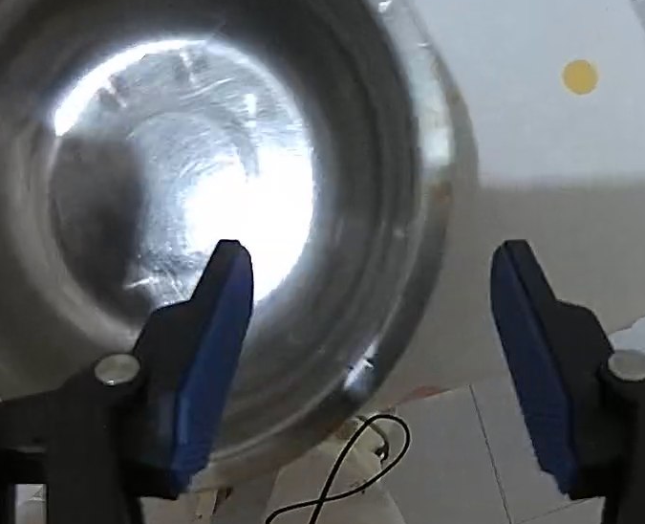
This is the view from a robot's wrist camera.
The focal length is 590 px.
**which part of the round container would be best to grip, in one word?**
rim

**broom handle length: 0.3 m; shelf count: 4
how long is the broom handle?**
0.3 m

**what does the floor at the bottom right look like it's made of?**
it looks like it's made of pale tiles.

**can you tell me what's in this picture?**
a gripper with two dark jaws is over a shiny round bowl on a pale surface with a yellow dot, with a thin black cable and a light floor below.

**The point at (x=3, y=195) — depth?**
Approximately 18.6 cm.

